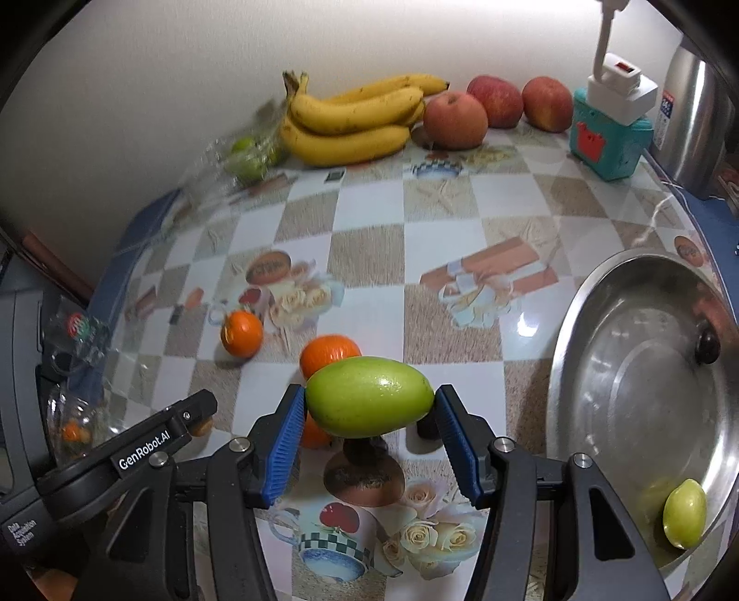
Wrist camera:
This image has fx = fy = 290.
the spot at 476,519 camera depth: 13 cm
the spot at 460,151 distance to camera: 26 cm
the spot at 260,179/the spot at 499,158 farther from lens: the spot at 260,179
